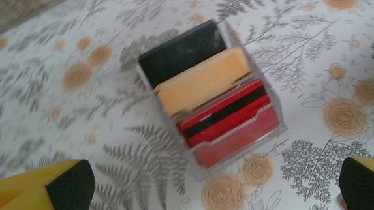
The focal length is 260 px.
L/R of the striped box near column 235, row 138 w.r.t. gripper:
Right
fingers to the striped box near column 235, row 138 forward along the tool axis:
4.7in
